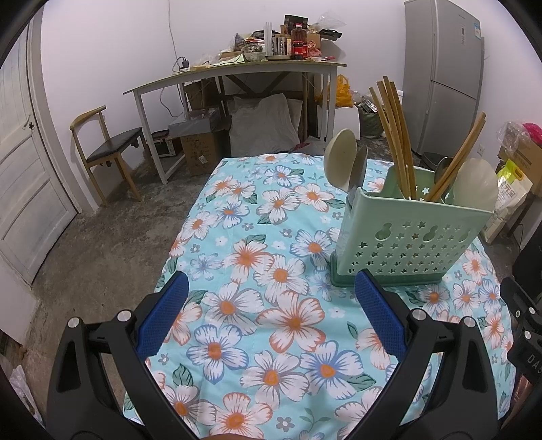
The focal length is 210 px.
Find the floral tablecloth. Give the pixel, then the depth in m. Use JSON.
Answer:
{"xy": [271, 271], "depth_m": 0.241}

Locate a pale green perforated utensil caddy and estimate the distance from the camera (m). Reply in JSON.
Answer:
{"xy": [403, 244], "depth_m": 0.185}

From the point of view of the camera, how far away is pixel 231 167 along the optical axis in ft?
1.520

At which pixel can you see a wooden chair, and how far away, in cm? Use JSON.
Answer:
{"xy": [108, 152], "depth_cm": 94.8}

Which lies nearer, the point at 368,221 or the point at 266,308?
the point at 368,221

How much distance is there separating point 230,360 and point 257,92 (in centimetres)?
196.6

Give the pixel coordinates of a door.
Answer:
(24, 169)

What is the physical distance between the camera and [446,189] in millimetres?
179

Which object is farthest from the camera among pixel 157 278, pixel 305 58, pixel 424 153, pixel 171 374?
pixel 424 153

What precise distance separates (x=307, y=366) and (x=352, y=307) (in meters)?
0.085

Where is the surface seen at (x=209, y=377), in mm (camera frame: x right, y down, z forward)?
(-65, 168, 160)

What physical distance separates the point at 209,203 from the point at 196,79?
83.0 centimetres

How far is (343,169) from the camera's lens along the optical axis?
18.4 cm

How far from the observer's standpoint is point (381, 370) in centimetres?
15.5

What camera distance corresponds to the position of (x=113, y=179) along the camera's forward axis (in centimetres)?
134.0

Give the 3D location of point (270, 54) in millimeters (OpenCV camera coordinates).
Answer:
(-13, -998, 1010)

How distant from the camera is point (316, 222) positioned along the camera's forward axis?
0.308m

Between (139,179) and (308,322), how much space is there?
171.4 cm

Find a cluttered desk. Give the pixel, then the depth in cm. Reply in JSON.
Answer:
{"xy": [237, 71], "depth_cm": 78.2}

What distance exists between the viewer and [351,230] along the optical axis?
189 mm

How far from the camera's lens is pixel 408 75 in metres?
1.371

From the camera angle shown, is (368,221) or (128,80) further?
(128,80)
